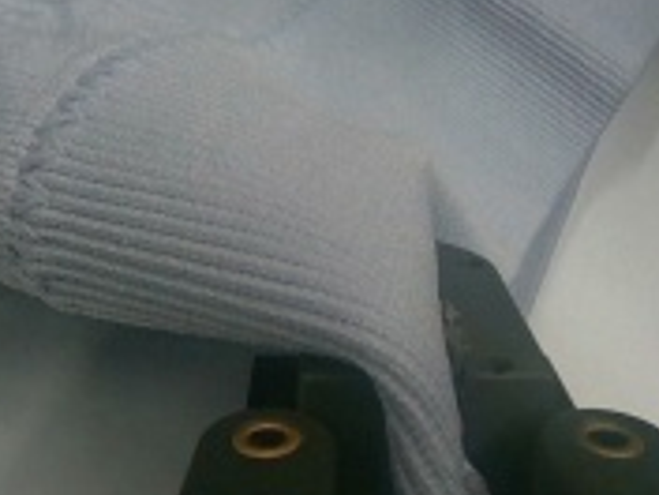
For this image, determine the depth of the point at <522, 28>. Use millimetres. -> about 177 mm
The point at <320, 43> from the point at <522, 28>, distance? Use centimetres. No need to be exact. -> about 4 cm
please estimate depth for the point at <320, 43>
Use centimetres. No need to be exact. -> about 18 cm
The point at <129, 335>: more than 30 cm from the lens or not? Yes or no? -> no
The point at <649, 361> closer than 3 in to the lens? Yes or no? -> no
